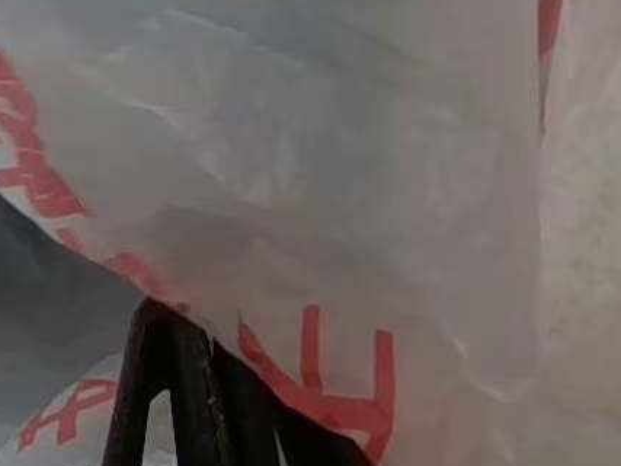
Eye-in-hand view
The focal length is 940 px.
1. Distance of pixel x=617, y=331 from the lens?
approx. 45.4 centimetres
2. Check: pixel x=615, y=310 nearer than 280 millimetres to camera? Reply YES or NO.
NO
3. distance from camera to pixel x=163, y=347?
approx. 11.7 centimetres
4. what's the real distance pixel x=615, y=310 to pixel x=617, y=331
approx. 1.2 centimetres
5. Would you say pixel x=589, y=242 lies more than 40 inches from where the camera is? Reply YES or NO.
NO
